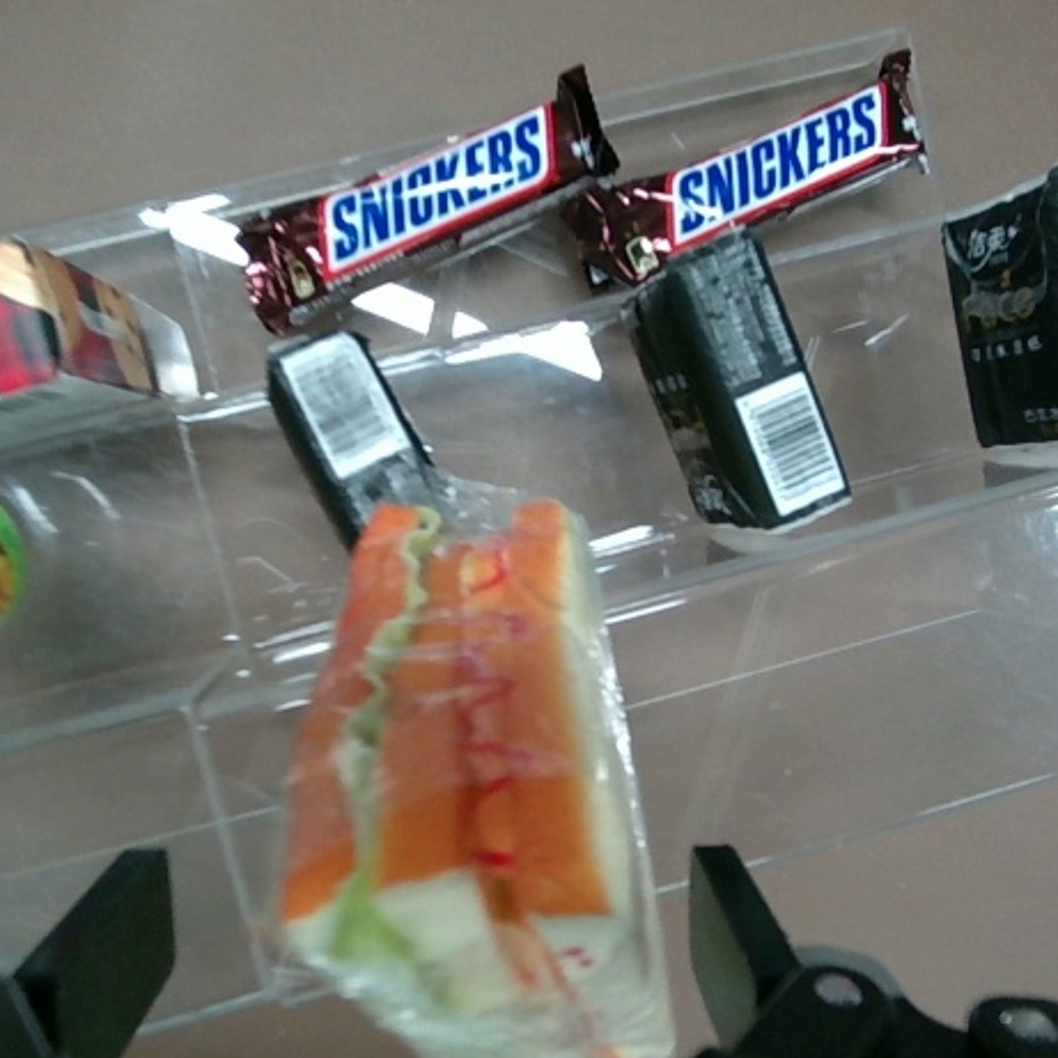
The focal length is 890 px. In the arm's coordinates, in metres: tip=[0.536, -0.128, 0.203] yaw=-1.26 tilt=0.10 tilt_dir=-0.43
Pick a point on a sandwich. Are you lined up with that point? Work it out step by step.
Sandwich: pixel (473, 781)
Going straight down, the gripper lands at: (439, 856)
Gap right in the picture ~ 0.005 m
Gap up in the picture ~ 0.023 m
Picture right, in the arm's axes = (cos(yaw), sin(yaw)) = (cos(-1.26), sin(-1.26)) = (0.306, -0.952)
Picture up, in the arm's axes = (-sin(yaw), cos(yaw)) = (0.952, 0.306)
Move = gap right * picture right + gap up * picture up = 0.005 * (0.306, -0.952) + 0.023 * (0.952, 0.306) = (0.023, 0.002) m
New position = tip + move = (0.536, -0.128) + (0.023, 0.002) = (0.559, -0.126) m
Length of the move = sqrt(0.023**2 + 0.002**2) = 0.023 m
Lined up (within 0.02 m)? 0.023 >= 0.02, so no
